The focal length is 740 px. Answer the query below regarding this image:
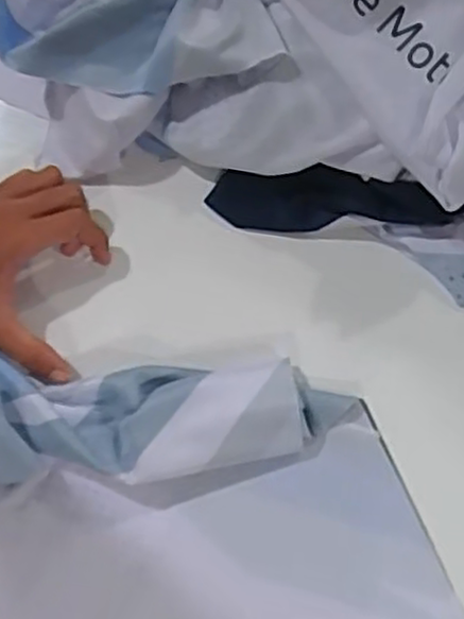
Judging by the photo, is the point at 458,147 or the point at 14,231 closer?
the point at 458,147

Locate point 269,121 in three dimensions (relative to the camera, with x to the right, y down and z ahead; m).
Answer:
(0.025, -0.129, 0.495)

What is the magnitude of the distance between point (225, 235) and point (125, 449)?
6.26 inches

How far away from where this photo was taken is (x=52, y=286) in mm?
544

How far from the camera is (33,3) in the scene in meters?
0.539

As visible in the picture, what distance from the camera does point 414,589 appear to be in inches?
19.31

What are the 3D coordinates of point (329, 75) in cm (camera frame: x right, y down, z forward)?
(6.5, -15.6, 47.6)

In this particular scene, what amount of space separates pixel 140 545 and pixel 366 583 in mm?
145

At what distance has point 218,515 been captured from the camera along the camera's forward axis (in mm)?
508

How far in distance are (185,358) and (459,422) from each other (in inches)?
7.48

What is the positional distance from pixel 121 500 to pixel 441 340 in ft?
0.779

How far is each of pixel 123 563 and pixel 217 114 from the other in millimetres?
302

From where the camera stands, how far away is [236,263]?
0.534m

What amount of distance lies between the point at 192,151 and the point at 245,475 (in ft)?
0.739

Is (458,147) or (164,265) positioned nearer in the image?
(458,147)

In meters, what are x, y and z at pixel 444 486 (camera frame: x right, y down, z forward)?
(0.139, 0.113, 0.502)

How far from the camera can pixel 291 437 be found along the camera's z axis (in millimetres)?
496

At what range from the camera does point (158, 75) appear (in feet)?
1.657

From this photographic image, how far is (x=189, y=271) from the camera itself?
53.7cm

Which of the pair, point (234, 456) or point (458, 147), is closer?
point (458, 147)

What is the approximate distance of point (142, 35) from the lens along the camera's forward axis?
508 millimetres
